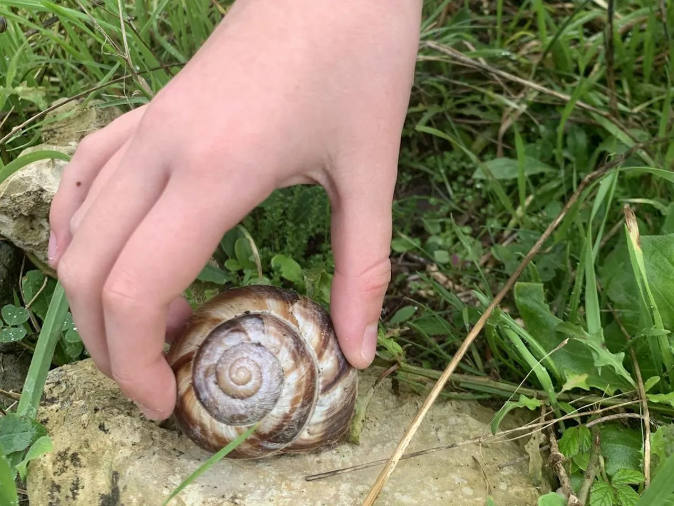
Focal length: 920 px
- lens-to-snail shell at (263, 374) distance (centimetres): 21.7
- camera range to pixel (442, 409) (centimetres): 24.9
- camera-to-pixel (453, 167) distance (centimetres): 32.2
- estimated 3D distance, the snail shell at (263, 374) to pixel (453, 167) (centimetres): 13.4
